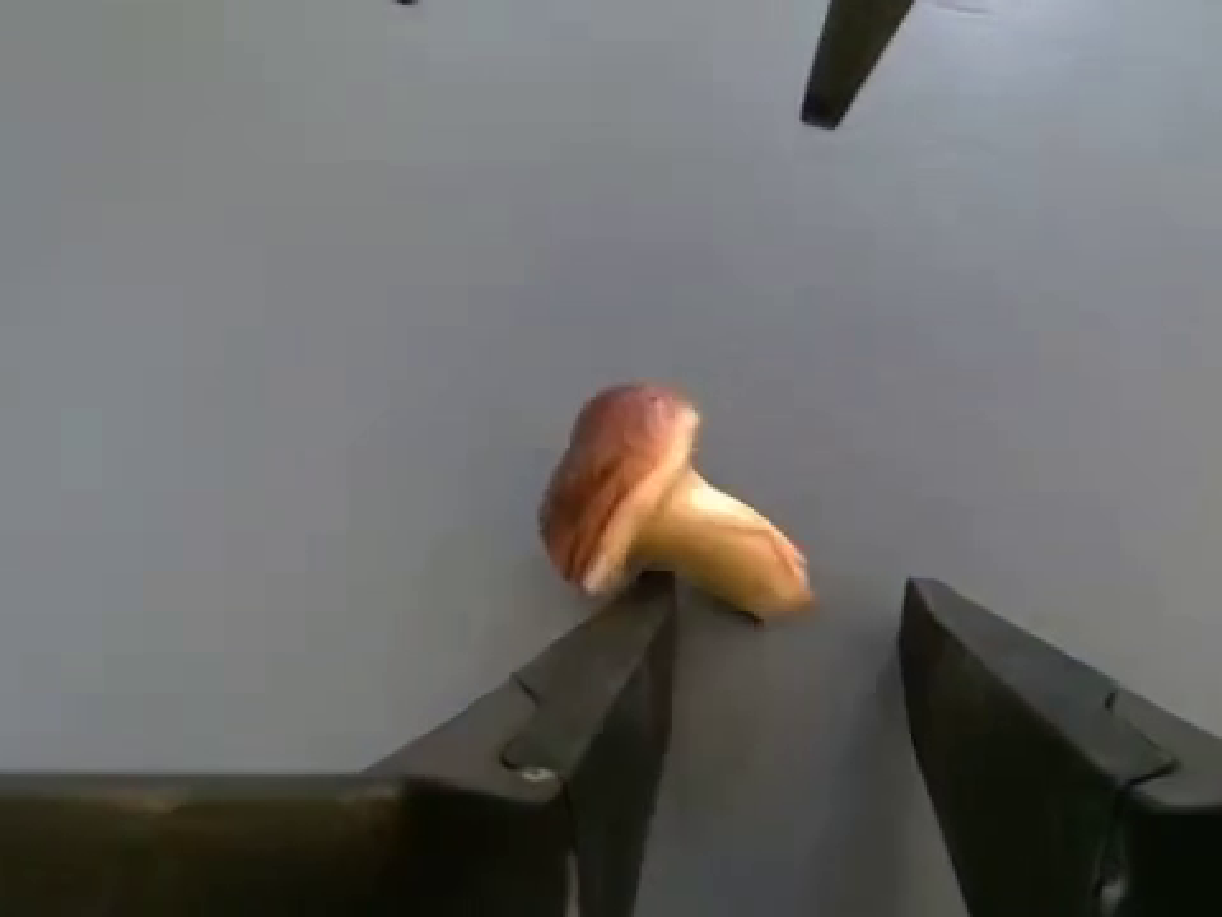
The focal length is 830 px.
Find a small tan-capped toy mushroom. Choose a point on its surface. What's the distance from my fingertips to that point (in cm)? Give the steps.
Where the fingertips would meet: at (797, 610), depth ≈ 11.0 cm
Small tan-capped toy mushroom: at (630, 513), depth ≈ 9.7 cm
Forward = object depth - fingertip depth = 9.7 - 11.0 = -1.3 cm
Right of the fingertips ≈ -2.1 cm
Down from the fingertips ≈ -1.4 cm
Total distance = √(forward² + right² + down²) = √((-1.3)² + (-2.1)² + (-1.4)²) = 2.8 cm
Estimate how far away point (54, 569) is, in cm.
10.6
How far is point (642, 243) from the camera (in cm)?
14.1
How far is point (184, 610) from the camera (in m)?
0.105
